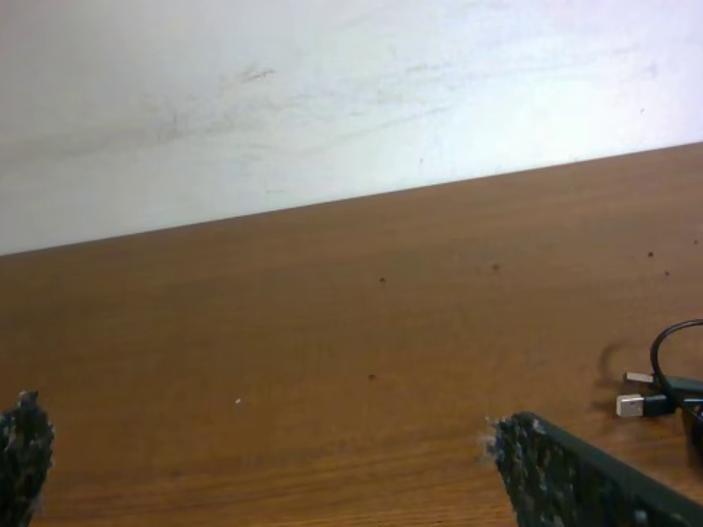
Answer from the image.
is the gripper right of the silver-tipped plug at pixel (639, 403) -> No.
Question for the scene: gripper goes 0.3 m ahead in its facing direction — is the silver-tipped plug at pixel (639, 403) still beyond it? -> No.
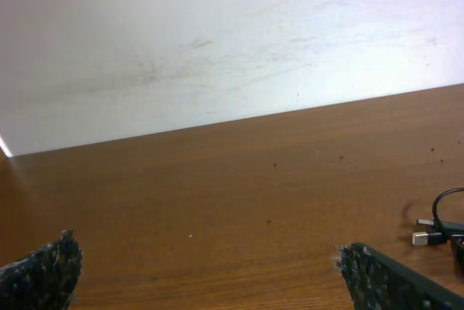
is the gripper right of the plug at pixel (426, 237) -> No.
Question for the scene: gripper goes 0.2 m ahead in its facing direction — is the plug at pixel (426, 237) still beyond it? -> No.
